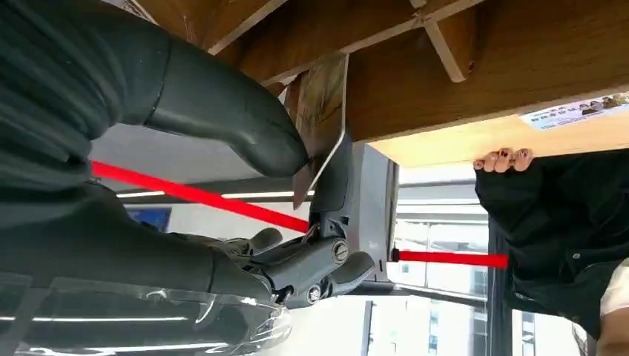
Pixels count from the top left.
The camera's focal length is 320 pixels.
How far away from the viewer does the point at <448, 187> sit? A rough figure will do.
About 335 centimetres
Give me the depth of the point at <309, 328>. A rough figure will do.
About 309 centimetres
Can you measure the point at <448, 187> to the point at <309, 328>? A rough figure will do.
About 201 centimetres
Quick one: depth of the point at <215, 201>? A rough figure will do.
About 92 centimetres
